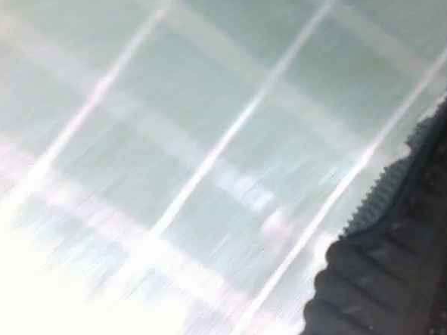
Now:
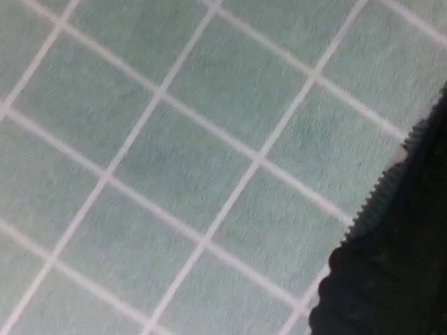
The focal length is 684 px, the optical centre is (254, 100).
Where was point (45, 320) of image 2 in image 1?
out of view
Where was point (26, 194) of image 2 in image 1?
out of view
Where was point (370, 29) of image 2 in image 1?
out of view
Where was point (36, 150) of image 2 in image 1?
out of view
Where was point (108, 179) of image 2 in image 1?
out of view
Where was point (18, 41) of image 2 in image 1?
out of view
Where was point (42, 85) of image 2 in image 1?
out of view
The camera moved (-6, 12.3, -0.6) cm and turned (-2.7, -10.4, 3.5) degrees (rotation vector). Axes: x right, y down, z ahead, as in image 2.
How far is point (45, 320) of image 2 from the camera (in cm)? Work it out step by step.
In image 1: out of view, so can't triangulate
Depth by eye ≈ 28.8 cm
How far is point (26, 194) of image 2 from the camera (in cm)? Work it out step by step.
In image 1: out of view, so can't triangulate
Depth by eye ≈ 28.4 cm
